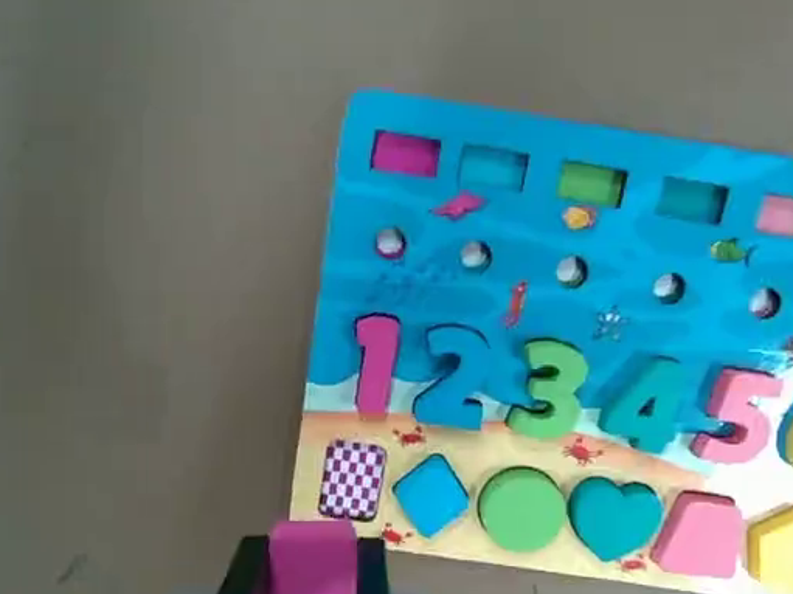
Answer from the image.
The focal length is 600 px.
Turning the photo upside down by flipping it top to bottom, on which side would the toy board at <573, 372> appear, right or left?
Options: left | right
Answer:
right
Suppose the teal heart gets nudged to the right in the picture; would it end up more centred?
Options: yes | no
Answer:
no
